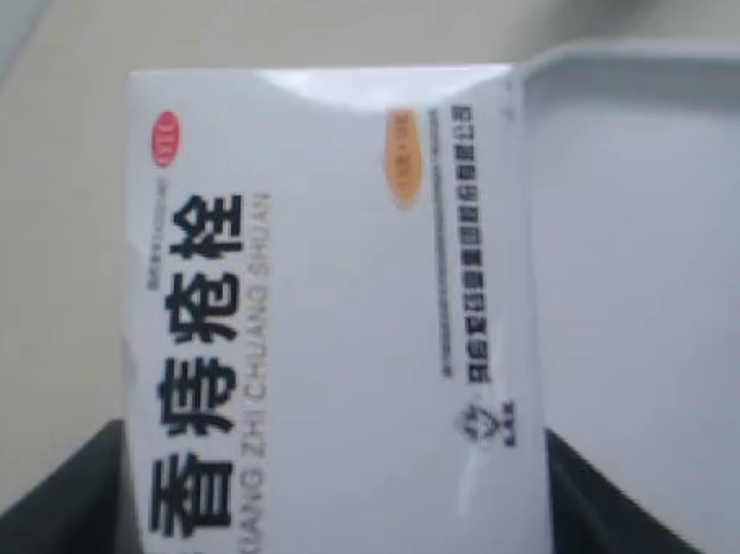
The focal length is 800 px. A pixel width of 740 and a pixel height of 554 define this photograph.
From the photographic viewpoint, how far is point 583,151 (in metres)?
0.275

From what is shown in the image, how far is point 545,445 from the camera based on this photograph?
9.3cm

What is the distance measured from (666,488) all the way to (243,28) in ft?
0.919

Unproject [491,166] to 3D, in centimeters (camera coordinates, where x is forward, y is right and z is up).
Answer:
(9.9, 1.5, 1.4)

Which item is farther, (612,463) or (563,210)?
(563,210)

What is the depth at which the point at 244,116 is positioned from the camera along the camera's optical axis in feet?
0.329

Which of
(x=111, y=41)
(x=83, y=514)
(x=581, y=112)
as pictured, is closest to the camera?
(x=83, y=514)

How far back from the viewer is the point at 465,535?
8.9 cm

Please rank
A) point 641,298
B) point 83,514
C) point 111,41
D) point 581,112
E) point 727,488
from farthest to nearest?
point 111,41 > point 581,112 > point 641,298 > point 727,488 > point 83,514

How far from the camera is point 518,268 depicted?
9.6 cm

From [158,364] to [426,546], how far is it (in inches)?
1.43

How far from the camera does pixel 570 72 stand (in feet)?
0.952

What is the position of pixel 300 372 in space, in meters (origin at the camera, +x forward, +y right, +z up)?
(0.092, -0.008, -0.011)

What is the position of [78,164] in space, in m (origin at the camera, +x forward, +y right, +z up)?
(0.403, -0.149, 0.057)

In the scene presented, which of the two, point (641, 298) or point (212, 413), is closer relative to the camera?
point (212, 413)

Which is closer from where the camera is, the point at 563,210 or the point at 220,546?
the point at 220,546

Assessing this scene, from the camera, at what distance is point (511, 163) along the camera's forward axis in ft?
0.326

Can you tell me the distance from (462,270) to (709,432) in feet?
0.517

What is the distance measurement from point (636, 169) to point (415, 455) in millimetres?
198

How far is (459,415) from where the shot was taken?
0.302 ft

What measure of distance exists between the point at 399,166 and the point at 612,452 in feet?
0.532

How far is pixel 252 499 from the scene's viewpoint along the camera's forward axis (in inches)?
3.49
